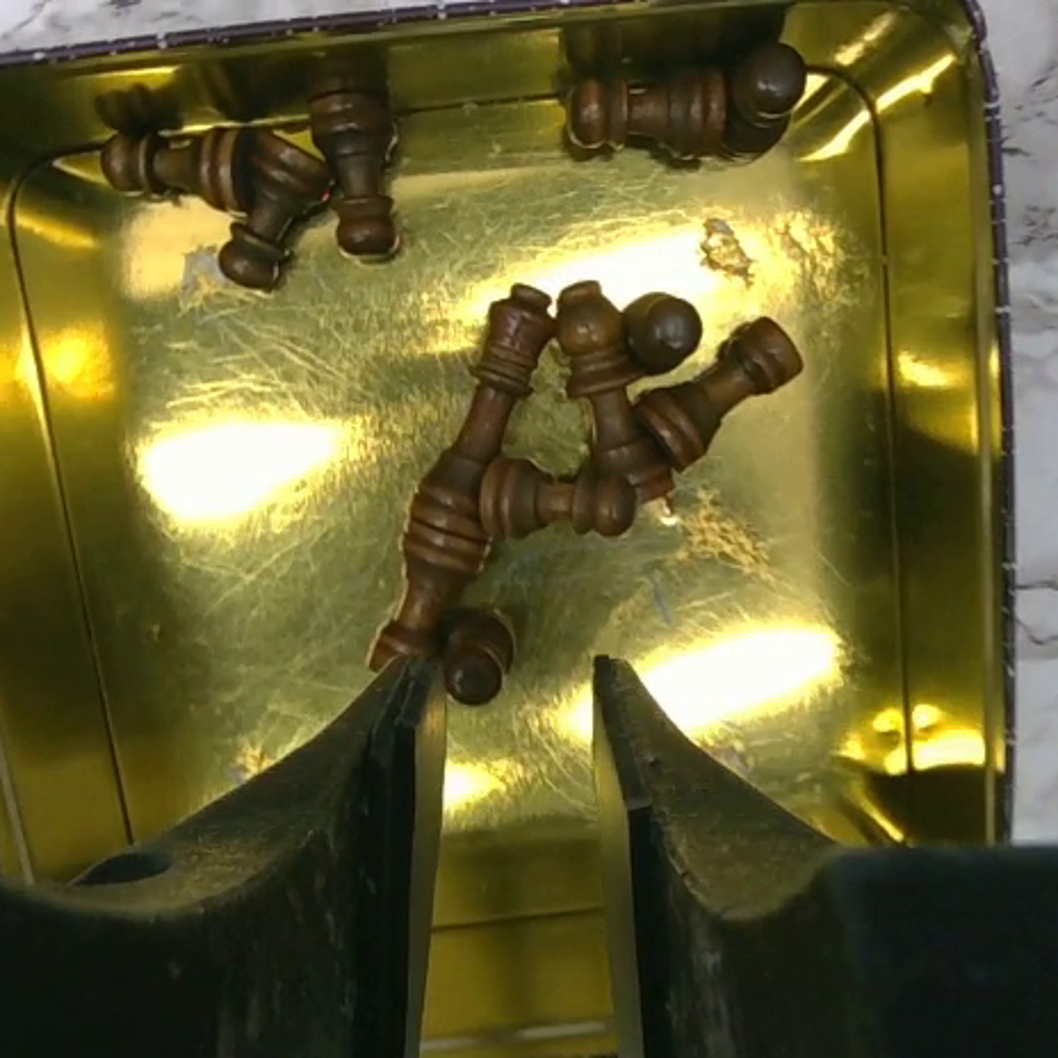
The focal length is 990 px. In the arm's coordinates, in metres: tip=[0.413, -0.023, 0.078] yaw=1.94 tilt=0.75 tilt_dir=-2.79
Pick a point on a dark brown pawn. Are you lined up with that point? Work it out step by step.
Dark brown pawn: at (682, 411)
Going straight down, the gripper lands at: (524, 607)
Offset right in the image: about 0.030 m
Offset up in the image: about 0.040 m
Image right, in the arm's axes = (cos(yaw), sin(yaw)) = (cos(1.94), sin(1.94)) = (-0.361, 0.933)
Image up, in the arm's axes = (-sin(yaw), cos(yaw)) = (-0.933, -0.361)
Move = offset right * image right + offset up * image up = 0.030 * (-0.361, 0.933) + 0.040 * (-0.933, -0.361) = (-0.048, 0.014) m
Target = tip + move = (0.413, -0.023) + (-0.048, 0.014) = (0.365, -0.009) m
Length of the move = sqrt((-0.048)^2 + 0.014^2) = 0.050 m
Lined up (within 0.02 m)? 0.050 >= 0.02, so no
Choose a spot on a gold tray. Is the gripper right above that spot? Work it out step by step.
Gold tray: at (178, 432)
Going straight down, the gripper lands at: (524, 607)
Offset right in the image: about -0.069 m
Offset up in the image: about 0.037 m
Image right, in the arm's axes = (cos(yaw), sin(yaw)) = (cos(1.94), sin(1.94)) = (-0.361, 0.933)
Image up, in the arm's axes = (-sin(yaw), cos(yaw)) = (-0.933, -0.361)
Move = offset right * image right + offset up * image up = -0.069 * (-0.361, 0.933) + 0.037 * (-0.933, -0.361) = (-0.010, -0.078) m
Target = tip + move = (0.413, -0.023) + (-0.010, -0.078) = (0.403, -0.101) m
Length of the move = sqrt((-0.010)^2 + (-0.078)^2) = 0.079 m
Lined up (within 0.02 m)? 0.079 >= 0.02, so no
